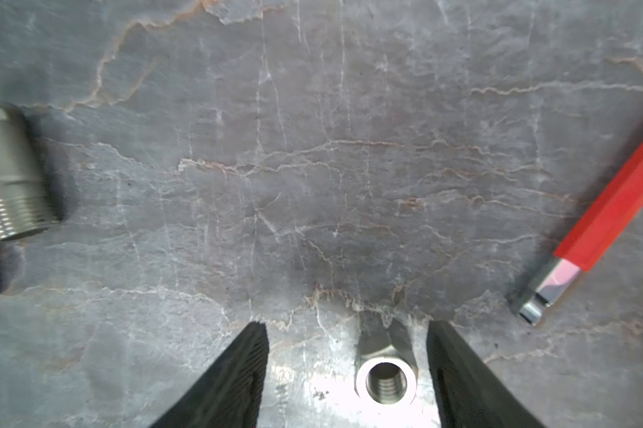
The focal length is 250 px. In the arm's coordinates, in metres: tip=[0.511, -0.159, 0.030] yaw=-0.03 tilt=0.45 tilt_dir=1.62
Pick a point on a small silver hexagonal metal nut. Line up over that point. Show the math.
Small silver hexagonal metal nut: pixel (386, 383)
Going straight down, the gripper lands at: (343, 321)
Error right in the picture ~ 0.018 m
Error up in the picture ~ -0.021 m
Picture right, in the arm's axes = (cos(yaw), sin(yaw)) = (cos(-0.03), sin(-0.03)) = (1.000, -0.030)
Picture up, in the arm's axes = (-sin(yaw), cos(yaw)) = (0.030, 1.000)
Move = error right * picture right + error up * picture up = 0.018 * (1.000, -0.030) + (-0.021) * (0.030, 1.000) = (0.017, -0.022) m
New position = tip + move = (0.511, -0.159) + (0.017, -0.022) = (0.528, -0.181) m
Length of the move = sqrt(0.017**2 + (-0.022)**2) = 0.028 m
Already lined up (within 0.02 m)? 0.028 >= 0.02, so no
